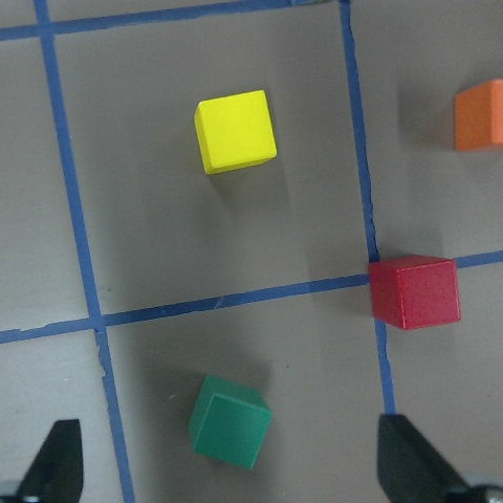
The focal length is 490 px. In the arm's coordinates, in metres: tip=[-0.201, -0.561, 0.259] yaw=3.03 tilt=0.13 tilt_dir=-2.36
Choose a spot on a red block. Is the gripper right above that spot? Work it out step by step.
Red block: pixel (414, 288)
Spot straight below the gripper: (181, 319)
Gap right in the picture ≈ 0.176 m
Gap up in the picture ≈ 0.026 m
Picture right, in the arm's axes = (cos(yaw), sin(yaw)) = (cos(3.03), sin(3.03)) = (-0.994, 0.111)
Picture up, in the arm's axes = (-sin(yaw), cos(yaw)) = (-0.111, -0.994)
Move = gap right · picture right + gap up · picture up = 0.176 · (-0.994, 0.111) + 0.026 · (-0.111, -0.994) = (-0.178, -0.006) m
Goal = tip + move = (-0.201, -0.561) + (-0.178, -0.006) = (-0.379, -0.567) m
Length of the move = √((-0.178)² + (-0.006)²) = 0.178 m
Lined up (within 0.02 m)? 0.178 ≥ 0.02, so no
